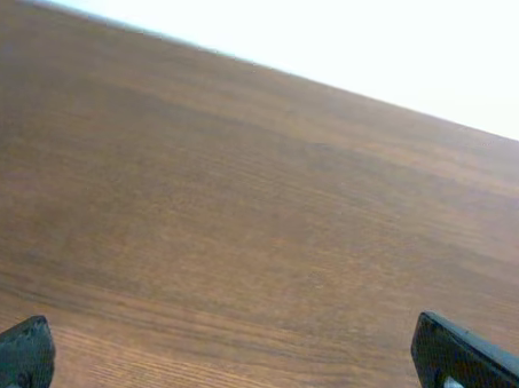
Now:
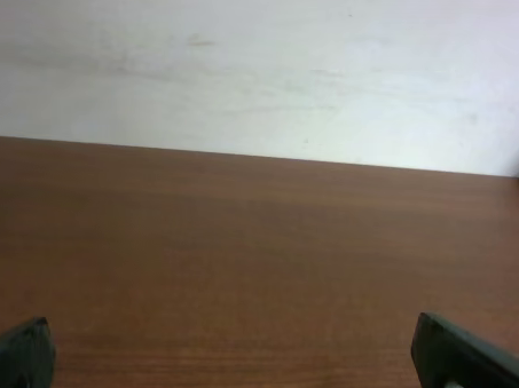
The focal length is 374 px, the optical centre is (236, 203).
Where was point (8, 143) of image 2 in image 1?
[45, 12]
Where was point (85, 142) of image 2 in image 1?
[130, 26]
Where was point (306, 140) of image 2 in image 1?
[382, 73]
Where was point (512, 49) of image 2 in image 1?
out of view
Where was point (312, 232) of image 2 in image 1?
[362, 195]
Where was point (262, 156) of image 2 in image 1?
[326, 81]
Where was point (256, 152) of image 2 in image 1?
[320, 76]
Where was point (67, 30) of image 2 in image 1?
out of view
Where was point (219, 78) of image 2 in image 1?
out of view
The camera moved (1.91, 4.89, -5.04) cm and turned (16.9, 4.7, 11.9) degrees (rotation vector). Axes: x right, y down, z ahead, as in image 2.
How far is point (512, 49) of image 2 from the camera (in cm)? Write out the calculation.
In image 1: out of view, so can't triangulate
Depth by eye ≈ 55.0 cm
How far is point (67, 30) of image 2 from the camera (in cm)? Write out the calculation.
In image 1: out of view, so can't triangulate
Depth by eye ≈ 53.2 cm
